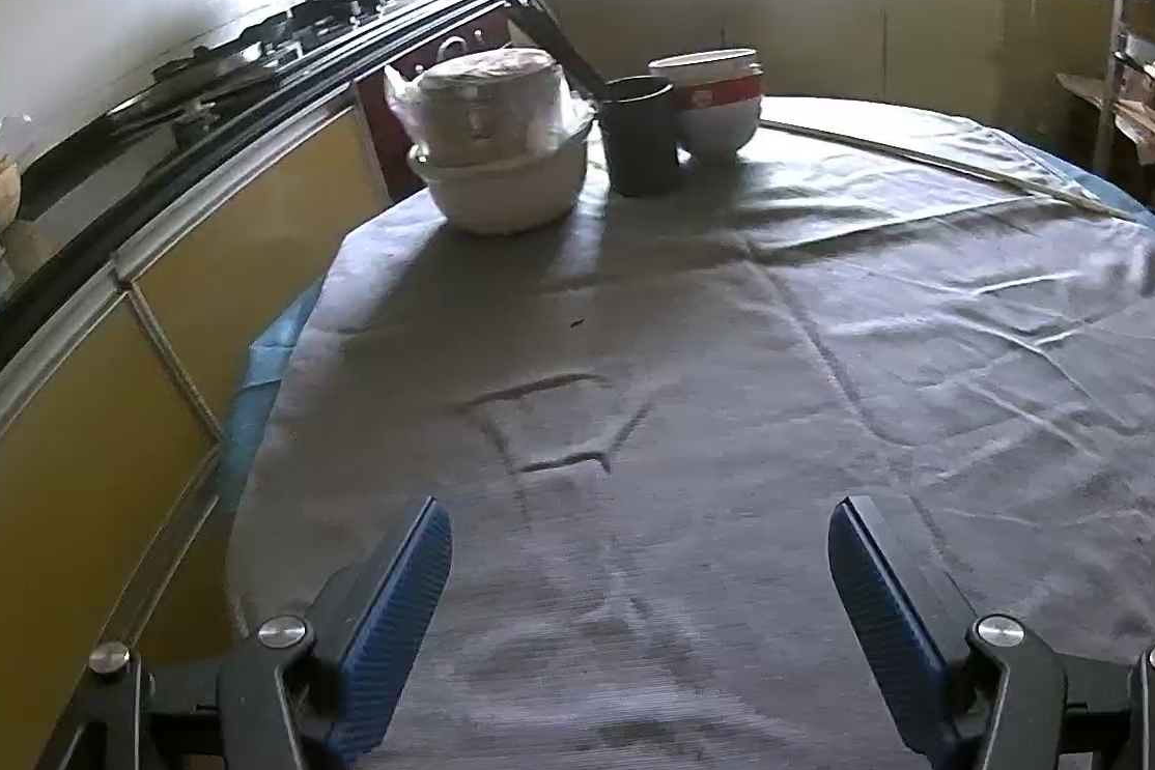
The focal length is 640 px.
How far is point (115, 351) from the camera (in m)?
0.405
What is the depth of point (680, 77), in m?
0.589
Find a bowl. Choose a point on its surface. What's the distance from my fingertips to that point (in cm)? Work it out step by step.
Where the fingertips would meet: at (634, 504), depth ≈ 13.1 cm
Bowl: at (507, 196), depth ≈ 54.4 cm
Forward = object depth − fingertip depth = 54.4 − 13.1 = 41.3 cm
Right of the fingertips ≈ -11.2 cm
Down from the fingertips ≈ -16.0 cm
Distance = √(forward² + right² + down²) = √(41.3² + (-11.2)² + (-16.0)²) = 45.7 cm
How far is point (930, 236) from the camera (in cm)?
50.1
